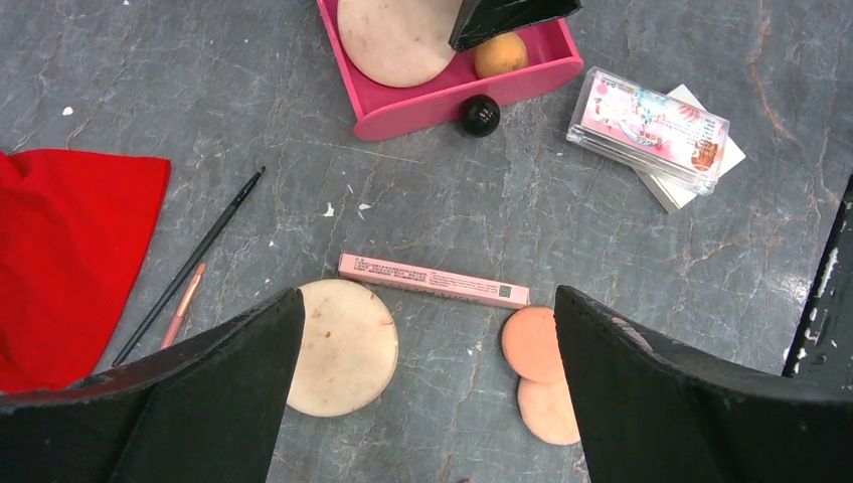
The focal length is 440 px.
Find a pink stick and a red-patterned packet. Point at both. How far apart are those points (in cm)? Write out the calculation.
Pink stick: at (433, 281), depth ≈ 29.1 cm
Red-patterned packet: at (650, 128), depth ≈ 32.3 cm
Difference in the image plane ≈ 19.7 cm
Depth difference = 32.3 − 29.1 = 3.2 cm
Distance = √(difference in the image plane² + depth difference²) = √(19.7² + 3.2²) = 20.0 cm
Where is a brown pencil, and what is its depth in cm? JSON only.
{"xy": [183, 304], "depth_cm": 28.7}
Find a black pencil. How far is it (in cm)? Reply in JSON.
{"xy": [191, 264], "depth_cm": 29.4}
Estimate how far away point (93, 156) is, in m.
0.30
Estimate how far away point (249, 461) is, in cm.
10.4
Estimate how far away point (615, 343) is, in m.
0.10
